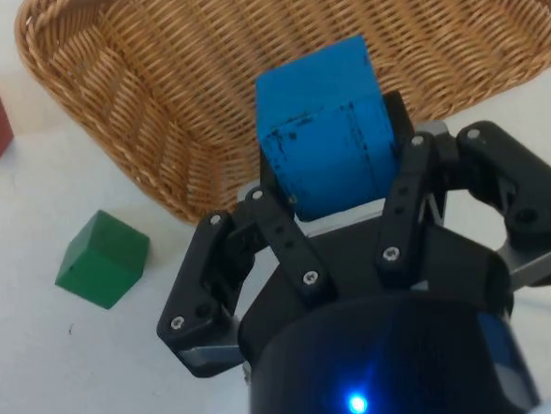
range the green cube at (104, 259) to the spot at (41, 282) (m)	0.114
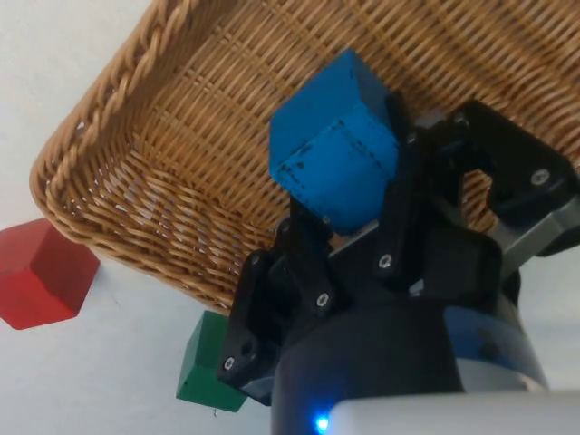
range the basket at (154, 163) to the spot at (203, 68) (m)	0.066
